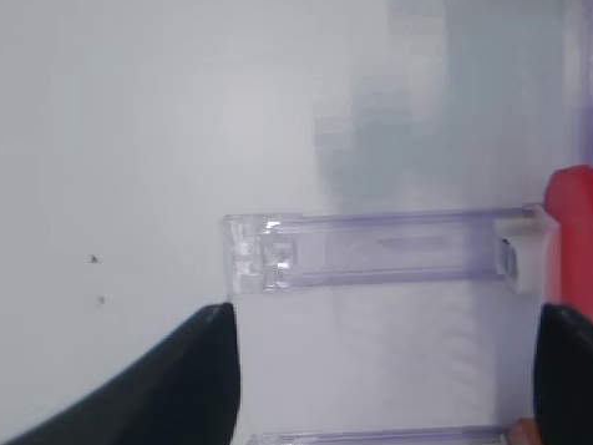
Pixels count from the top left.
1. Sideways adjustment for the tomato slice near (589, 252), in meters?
0.073 metres to the right to line up with the tomato slice near (589, 252).
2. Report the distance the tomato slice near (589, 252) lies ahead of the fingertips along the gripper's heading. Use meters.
0.090 metres or so.
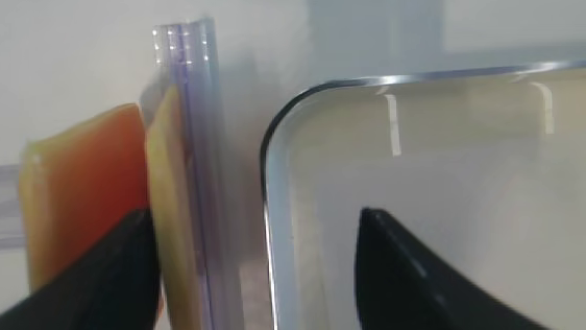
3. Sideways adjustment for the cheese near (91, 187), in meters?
0.041 metres to the left to line up with the cheese near (91, 187).
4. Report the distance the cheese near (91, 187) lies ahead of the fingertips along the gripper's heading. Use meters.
0.009 metres or so.
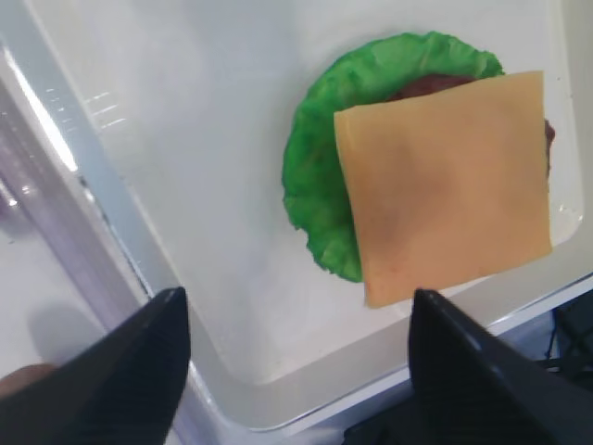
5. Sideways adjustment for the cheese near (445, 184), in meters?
0.061 metres to the right to line up with the cheese near (445, 184).
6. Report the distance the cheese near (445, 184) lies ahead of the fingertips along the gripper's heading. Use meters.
0.075 metres or so.
